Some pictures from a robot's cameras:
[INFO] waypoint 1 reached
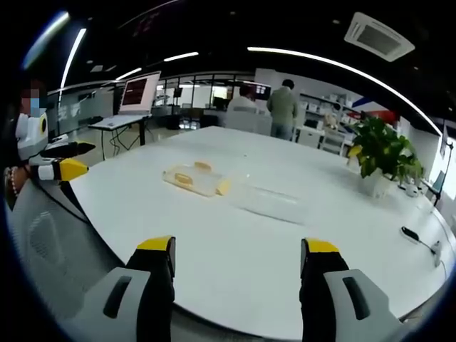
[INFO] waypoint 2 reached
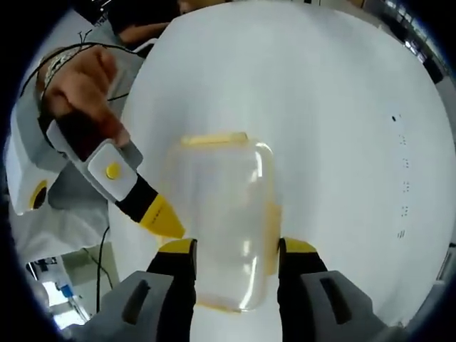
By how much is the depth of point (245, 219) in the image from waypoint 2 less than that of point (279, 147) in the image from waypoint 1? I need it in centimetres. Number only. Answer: 71.7
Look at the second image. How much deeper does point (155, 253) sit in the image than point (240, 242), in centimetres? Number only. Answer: 2.9
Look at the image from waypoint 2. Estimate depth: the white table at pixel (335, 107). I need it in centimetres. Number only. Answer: 17.2
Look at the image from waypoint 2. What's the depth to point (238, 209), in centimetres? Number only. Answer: 18.9
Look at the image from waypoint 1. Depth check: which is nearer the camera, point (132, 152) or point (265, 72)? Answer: point (132, 152)
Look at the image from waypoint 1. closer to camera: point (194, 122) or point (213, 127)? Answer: point (213, 127)
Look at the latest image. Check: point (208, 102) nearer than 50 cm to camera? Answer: Yes
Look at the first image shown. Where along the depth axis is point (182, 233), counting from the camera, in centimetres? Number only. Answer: 24.8
